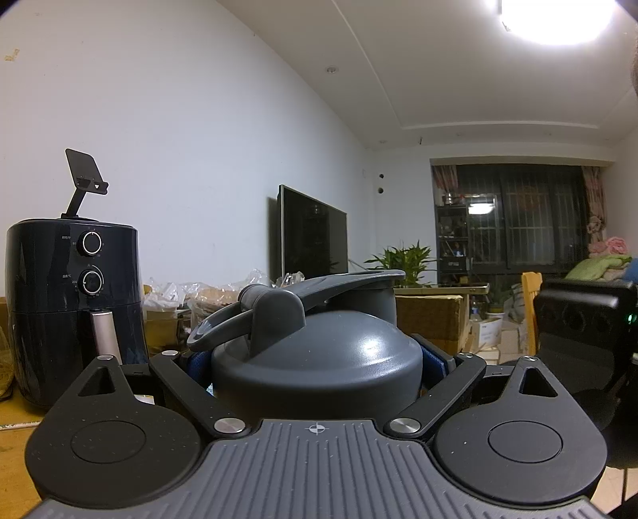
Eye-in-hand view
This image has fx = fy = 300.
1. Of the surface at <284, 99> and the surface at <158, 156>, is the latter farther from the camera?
nope
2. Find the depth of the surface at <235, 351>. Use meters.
0.10m
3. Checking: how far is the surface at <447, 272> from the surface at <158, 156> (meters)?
3.00m
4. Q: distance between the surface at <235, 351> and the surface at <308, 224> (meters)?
1.72m
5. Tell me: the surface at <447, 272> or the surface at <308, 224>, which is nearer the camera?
the surface at <308, 224>
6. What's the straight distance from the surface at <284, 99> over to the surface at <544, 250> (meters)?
3.29m
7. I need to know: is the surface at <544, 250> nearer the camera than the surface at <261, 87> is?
nope
